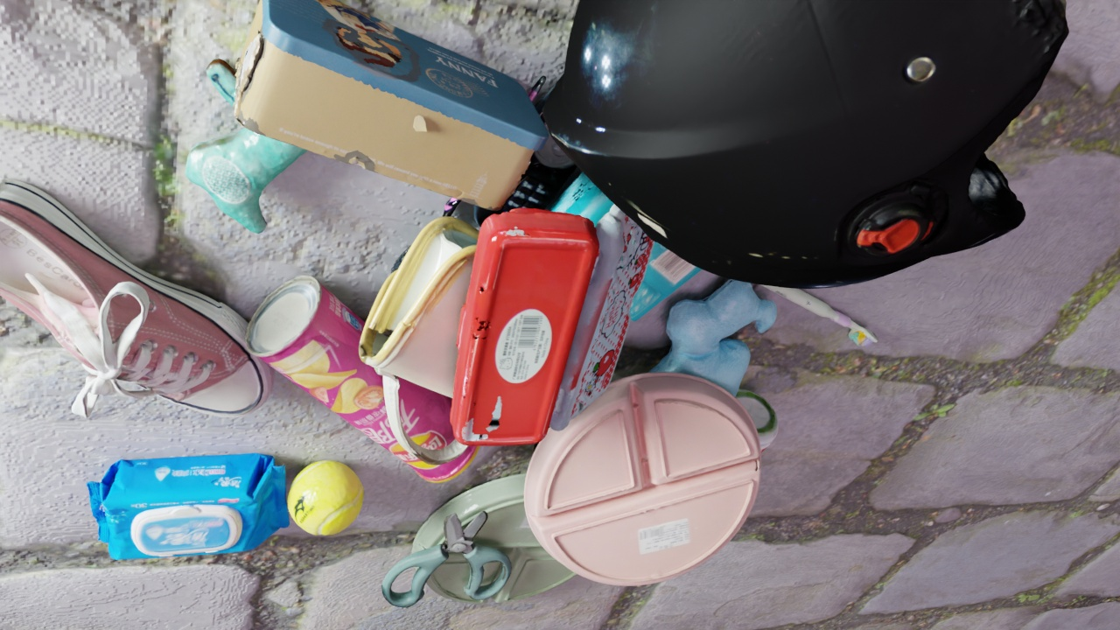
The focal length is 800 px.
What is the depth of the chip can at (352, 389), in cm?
63.6
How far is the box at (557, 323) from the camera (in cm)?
56.4
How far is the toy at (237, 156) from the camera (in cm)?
49.7
